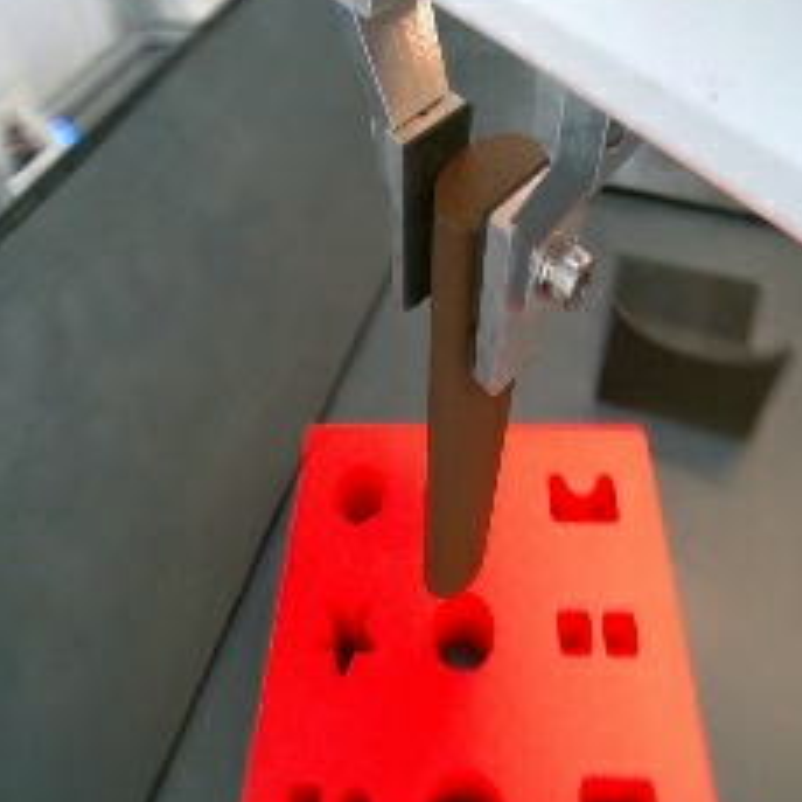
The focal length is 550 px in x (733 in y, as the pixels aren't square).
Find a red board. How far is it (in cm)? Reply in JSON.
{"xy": [537, 719], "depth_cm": 28.2}
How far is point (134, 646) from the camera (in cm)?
32.3
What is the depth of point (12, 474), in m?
0.296
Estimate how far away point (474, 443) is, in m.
0.173
